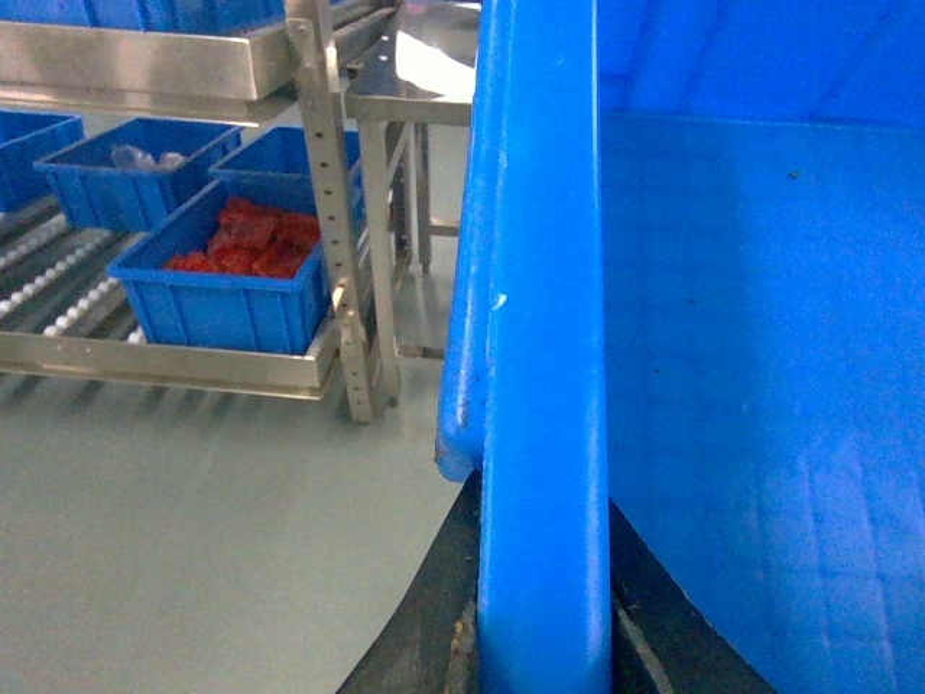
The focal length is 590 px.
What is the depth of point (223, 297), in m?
1.024
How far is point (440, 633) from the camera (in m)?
0.065
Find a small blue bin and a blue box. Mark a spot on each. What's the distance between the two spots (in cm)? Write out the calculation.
Small blue bin: pixel (101, 195), depth ≈ 140.6 cm
Blue box: pixel (31, 136), depth ≈ 154.3 cm
Gap in the image plane ≈ 33.7 cm
Depth gap = 154.3 - 140.6 = 13.7 cm
Distance = sqrt(gap in the image plane^2 + depth gap^2) = sqrt(33.7^2 + 13.7^2) = 36.4 cm
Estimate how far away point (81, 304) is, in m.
1.201
